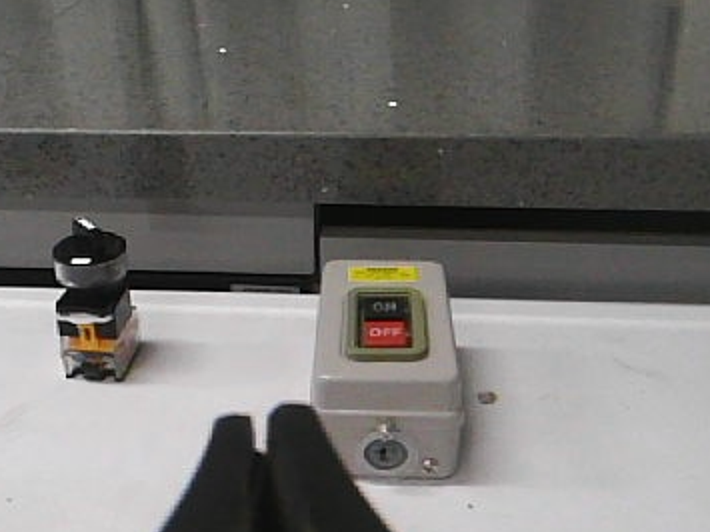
Verify: the spot at (439, 71) has smaller depth from the camera than the spot at (603, 467). (Y/N)
N
Verify: the spot at (365, 287) has smaller depth from the camera than the spot at (337, 233). (Y/N)
Y
Verify: the spot at (273, 479) has smaller depth from the camera than the spot at (173, 267). (Y/N)
Y
how far the spot at (337, 233) from the spot at (449, 435)
170 millimeters
